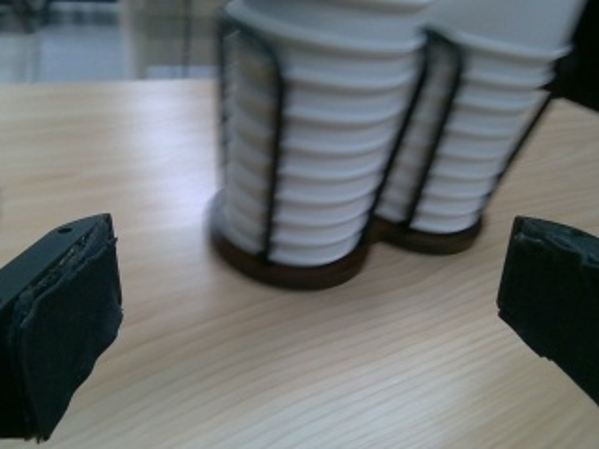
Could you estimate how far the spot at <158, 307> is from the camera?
Close to 20.2 centimeters.
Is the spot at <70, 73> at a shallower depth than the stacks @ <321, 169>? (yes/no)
no
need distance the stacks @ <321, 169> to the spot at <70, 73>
I get 239.9 centimeters.
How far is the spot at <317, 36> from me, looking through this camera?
The spot at <317, 36> sits about 15.4 centimeters away.
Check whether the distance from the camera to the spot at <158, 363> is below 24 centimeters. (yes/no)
yes
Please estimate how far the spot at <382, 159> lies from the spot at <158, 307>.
Looks like 13.9 centimeters.
